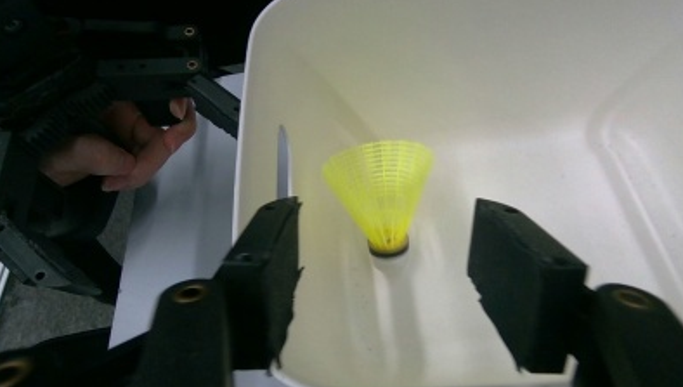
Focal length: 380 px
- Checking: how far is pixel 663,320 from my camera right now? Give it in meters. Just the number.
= 0.060
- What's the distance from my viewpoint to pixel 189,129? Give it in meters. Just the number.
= 0.233
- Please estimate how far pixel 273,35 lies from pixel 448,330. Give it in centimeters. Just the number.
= 19.9
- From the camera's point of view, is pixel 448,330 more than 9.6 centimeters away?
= Yep.
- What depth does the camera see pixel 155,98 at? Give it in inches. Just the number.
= 8.0
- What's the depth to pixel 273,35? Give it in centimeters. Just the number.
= 18.7
